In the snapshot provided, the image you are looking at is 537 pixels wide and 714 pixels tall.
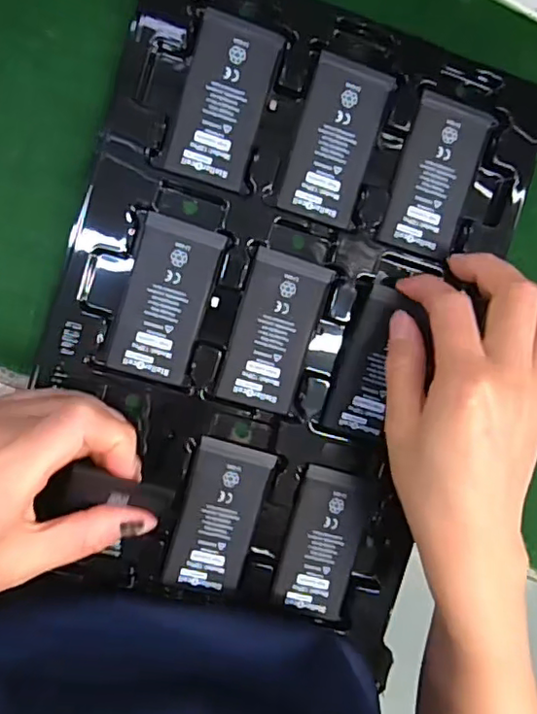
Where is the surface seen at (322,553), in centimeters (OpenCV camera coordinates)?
(3.1, 11.2, 34.3)

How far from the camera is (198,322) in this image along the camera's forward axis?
31.9 centimetres

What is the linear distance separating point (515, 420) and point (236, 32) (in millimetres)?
238

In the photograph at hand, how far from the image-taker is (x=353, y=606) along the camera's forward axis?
0.347 meters

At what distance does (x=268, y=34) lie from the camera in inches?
11.88

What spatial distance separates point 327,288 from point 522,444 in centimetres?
12.6

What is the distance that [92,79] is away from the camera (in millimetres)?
296

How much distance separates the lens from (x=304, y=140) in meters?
0.312

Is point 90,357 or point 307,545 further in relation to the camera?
point 307,545

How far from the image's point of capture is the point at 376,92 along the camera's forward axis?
0.313 metres

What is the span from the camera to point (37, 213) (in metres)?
0.302

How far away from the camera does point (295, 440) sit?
0.333 m

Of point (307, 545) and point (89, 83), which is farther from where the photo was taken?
point (307, 545)

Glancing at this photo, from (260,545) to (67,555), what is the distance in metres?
0.116

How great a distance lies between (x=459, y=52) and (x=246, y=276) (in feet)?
0.562

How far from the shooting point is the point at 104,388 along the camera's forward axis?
1.043ft

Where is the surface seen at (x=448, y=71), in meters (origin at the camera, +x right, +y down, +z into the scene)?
(0.099, -0.157, 0.317)

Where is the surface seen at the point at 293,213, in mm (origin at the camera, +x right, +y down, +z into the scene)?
(13, -78, 317)

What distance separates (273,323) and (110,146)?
0.411ft

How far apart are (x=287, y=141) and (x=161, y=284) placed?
10.2 cm
